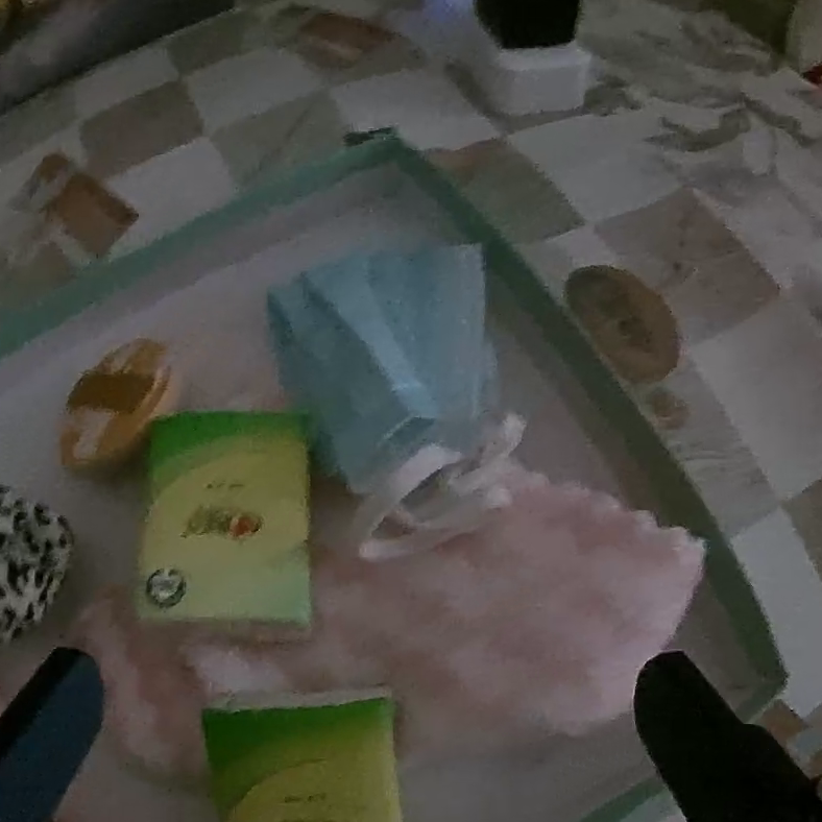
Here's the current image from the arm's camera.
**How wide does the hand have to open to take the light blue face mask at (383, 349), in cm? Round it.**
6 centimeters

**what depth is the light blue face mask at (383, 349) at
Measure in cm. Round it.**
18 centimeters

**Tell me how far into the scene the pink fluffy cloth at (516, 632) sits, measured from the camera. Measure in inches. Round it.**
6 inches

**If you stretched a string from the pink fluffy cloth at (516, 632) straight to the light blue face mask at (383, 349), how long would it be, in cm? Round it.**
9 centimeters

